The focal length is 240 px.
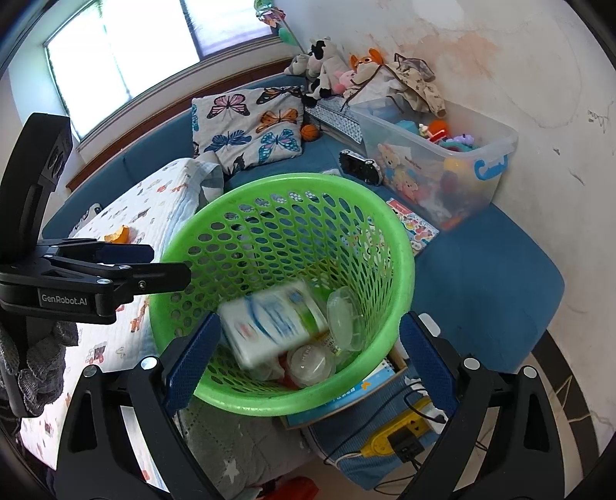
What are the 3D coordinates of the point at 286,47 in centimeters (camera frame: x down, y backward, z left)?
(-165.7, -142.7, 19.4)

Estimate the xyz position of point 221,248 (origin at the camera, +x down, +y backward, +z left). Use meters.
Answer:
(0.001, -0.307, 0.120)

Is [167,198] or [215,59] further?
[215,59]

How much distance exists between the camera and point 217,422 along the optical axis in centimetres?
17.1

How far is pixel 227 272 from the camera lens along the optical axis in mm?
322

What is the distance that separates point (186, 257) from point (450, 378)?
0.284m

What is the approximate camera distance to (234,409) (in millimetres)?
131

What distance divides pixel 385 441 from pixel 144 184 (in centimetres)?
76.9

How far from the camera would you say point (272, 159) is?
1.004 meters

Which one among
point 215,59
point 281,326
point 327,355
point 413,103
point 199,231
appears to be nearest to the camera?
point 281,326

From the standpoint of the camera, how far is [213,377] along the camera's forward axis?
0.569 ft

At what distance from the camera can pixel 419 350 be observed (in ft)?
0.286

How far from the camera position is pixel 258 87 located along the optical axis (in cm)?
104.7

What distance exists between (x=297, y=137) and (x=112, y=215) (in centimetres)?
86.4

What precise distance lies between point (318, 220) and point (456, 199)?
381 millimetres

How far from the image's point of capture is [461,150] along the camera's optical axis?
0.516 metres

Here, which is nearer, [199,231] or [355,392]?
[199,231]

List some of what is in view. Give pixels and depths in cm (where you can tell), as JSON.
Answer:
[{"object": "butterfly pillow", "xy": [250, 127], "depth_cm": 102.0}, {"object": "yellow power strip", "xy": [381, 443], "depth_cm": 27.7}, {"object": "clear toy bin", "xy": [443, 165]}, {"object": "carton", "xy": [273, 323], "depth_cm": 24.3}, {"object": "basket", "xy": [397, 239], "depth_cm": 19.9}]
